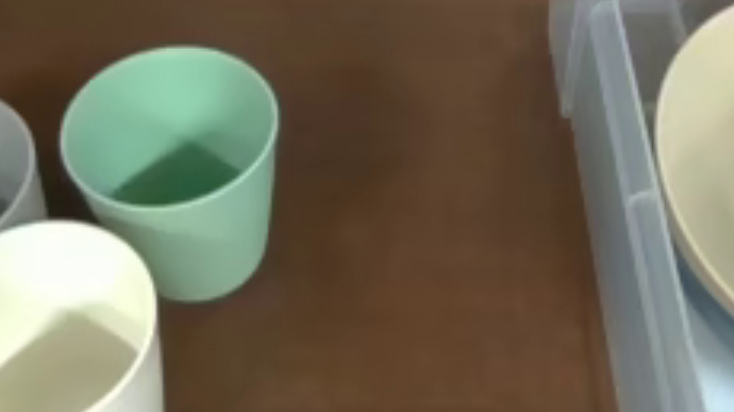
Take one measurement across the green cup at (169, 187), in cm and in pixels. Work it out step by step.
True span ≈ 9.5 cm
Edges: (169, 49), (169, 295)
Apparent span = 295 - 49 = 246 px
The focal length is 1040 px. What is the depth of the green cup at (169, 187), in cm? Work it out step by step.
Depth = focal length × true span / apparent span = 1040 × 9.5 / 246 = 40.2 cm
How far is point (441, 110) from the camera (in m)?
0.499
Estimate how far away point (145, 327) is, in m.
0.345
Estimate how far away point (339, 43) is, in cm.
52.1
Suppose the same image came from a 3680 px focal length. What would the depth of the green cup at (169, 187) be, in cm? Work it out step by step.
Depth = focal length × true span / apparent span = 3680 × 9.5 / 246 = 142.1 cm
